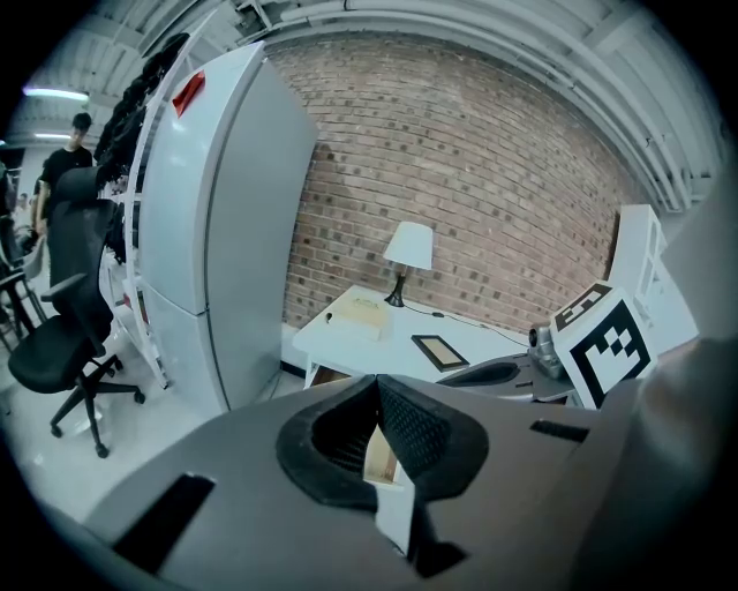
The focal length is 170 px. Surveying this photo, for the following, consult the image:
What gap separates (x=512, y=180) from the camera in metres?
0.694

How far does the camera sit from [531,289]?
2.744ft

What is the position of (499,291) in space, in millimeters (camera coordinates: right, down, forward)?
(728, -11, 866)

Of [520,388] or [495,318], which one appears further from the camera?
[495,318]

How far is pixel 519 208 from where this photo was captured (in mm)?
730

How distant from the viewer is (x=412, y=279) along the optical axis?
908 millimetres

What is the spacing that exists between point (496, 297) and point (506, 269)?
0.168m

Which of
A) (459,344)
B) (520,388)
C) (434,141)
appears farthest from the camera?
(434,141)

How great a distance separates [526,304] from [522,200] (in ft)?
2.007

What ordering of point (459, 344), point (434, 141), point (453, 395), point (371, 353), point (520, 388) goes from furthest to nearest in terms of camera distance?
point (434, 141) → point (459, 344) → point (371, 353) → point (520, 388) → point (453, 395)

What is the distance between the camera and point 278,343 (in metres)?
1.013

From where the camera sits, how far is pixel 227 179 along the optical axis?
0.369 metres

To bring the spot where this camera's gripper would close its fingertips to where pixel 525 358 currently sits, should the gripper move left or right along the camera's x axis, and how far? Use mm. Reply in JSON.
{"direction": "right", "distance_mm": 149}

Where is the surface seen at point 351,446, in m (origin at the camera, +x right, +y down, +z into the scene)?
(-0.011, 0.082, 0.075)

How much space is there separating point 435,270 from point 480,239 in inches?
11.66

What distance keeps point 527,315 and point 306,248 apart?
1.409 meters

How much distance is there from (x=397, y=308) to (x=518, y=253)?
2.520 ft

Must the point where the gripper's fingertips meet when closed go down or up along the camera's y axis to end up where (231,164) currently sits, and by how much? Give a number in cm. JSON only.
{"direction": "up", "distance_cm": 43.2}

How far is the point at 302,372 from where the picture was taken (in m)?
1.093

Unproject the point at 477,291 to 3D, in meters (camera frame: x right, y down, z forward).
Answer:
(0.586, -0.010, 0.882)

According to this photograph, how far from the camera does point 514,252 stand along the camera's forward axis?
79.8 cm

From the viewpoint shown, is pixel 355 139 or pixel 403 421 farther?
pixel 355 139

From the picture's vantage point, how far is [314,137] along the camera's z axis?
0.672 m

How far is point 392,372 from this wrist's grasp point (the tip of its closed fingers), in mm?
290

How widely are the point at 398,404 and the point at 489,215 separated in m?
1.026

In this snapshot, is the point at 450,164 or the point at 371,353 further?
the point at 450,164

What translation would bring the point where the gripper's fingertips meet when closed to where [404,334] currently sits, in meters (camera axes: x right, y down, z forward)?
(0.095, 0.080, 0.442)
